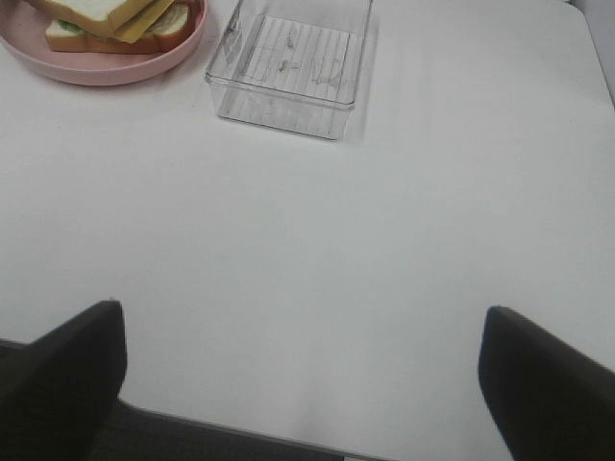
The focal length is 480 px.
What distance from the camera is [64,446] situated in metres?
0.09

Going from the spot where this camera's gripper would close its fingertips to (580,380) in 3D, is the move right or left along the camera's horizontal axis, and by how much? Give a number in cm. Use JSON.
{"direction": "right", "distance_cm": 4.8}

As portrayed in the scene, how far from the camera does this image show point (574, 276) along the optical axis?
15.32 inches

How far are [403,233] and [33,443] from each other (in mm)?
339

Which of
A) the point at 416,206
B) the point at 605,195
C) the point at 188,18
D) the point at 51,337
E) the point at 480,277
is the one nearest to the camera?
the point at 51,337

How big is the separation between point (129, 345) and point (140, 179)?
14.0 cm

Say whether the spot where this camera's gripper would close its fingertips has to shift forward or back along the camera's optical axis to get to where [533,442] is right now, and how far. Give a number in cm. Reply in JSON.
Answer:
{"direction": "back", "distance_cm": 2.2}

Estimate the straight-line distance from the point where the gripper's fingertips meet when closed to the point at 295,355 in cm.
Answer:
21.9

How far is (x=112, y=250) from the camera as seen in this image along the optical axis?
36.0 centimetres

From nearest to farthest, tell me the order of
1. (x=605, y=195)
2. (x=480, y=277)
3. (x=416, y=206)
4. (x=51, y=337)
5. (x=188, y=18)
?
(x=51, y=337) < (x=480, y=277) < (x=416, y=206) < (x=605, y=195) < (x=188, y=18)

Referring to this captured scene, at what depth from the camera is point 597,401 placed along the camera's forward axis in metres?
0.08

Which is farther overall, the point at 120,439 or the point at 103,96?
the point at 103,96

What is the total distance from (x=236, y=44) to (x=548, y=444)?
464 mm

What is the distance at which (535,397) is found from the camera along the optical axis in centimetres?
9.8

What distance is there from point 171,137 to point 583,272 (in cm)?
36.4

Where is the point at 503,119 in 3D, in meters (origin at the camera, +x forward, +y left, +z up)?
(0.484, -0.195, 0.094)

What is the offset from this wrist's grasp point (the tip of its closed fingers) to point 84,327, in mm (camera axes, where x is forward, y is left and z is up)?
(-22, 46, 8)

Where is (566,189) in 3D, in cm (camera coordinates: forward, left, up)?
(44.1, -23.5, 2.2)

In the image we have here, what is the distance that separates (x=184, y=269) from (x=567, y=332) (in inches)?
11.34

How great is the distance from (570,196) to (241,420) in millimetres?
340

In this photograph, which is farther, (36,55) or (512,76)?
(512,76)

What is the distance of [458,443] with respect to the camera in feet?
1.02

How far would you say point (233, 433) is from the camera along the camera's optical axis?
30.1 centimetres

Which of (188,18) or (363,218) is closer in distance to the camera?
(363,218)

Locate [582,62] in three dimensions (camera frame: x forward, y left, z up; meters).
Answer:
(0.551, -0.312, 0.171)

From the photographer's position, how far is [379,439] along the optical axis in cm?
30.6

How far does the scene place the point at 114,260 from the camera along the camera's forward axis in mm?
355
